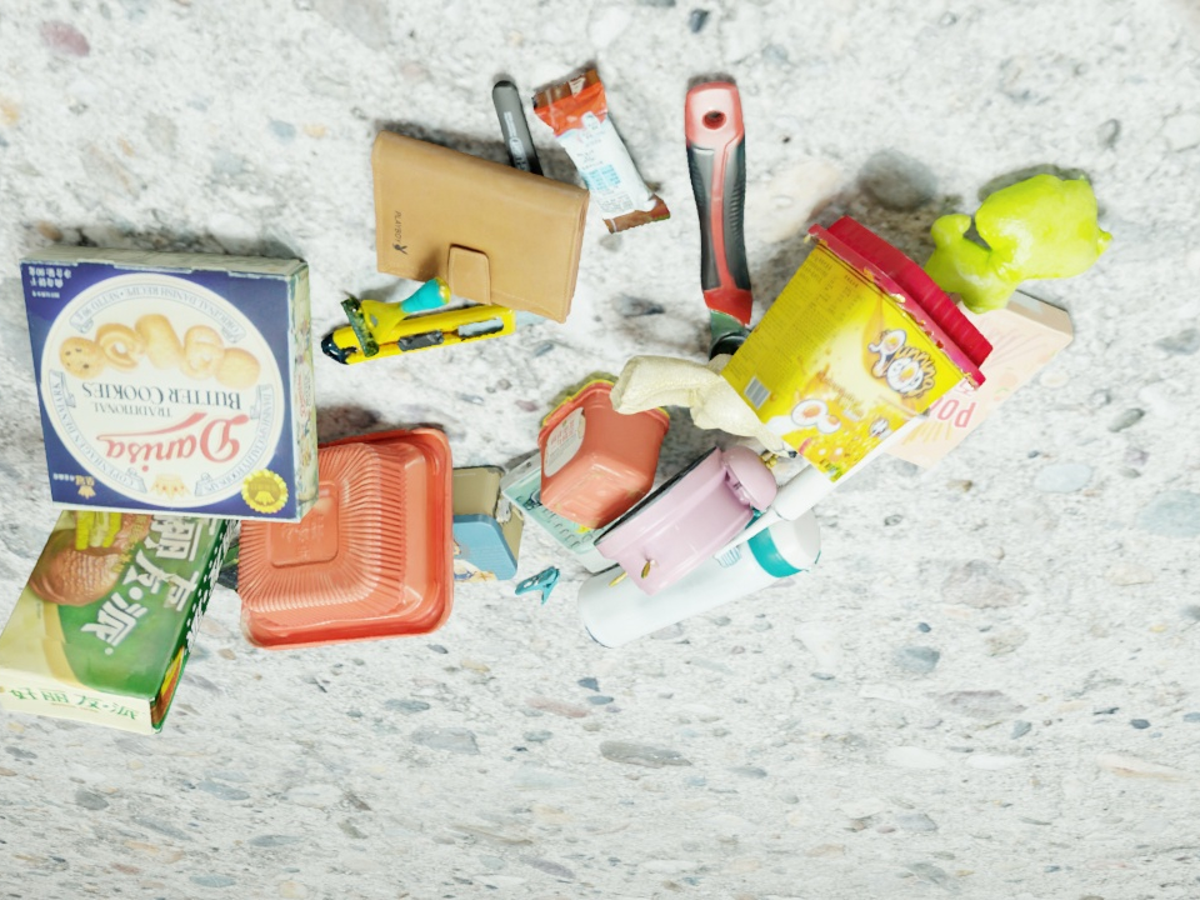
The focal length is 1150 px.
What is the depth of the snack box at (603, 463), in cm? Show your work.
Opposite edges: (599, 378), (599, 528)
Real size across the line of sight ~ 11.1 cm
Apparent size = 528 - 378 = 150 px
Depth = focal length * real size / apparent size = 1150 * 11.1 / 150 = 85.1 cm
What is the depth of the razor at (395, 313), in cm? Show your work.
Opposite edges: (352, 332), (449, 290)
Real size across the line of sight ~ 6.8 cm
Apparent size = sqrt((449 - 352)**2 + (332 - 290)**2) = 106 px
Depth = focal length * real size / apparent size = 1150 * 6.8 / 106 = 73.8 cm
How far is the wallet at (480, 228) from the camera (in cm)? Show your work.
Opposite edges: (373, 197), (581, 254)
Real size across the line of sight ~ 13.3 cm
Apparent size = sqrt((581 - 373)**2 + (254 - 197)**2) = 216 px
Depth = focal length * real size / apparent size = 1150 * 13.3 / 216 = 70.8 cm
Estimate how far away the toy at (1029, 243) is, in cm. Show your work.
Opposite edges: (928, 274), (1096, 200)
Real size across the line of sight ~ 11.0 cm
Apparent size = sqrt((1096 - 928)**2 + (274 - 200)**2) = 184 px
Depth = focal length * real size / apparent size = 1150 * 11.0 / 184 = 68.8 cm
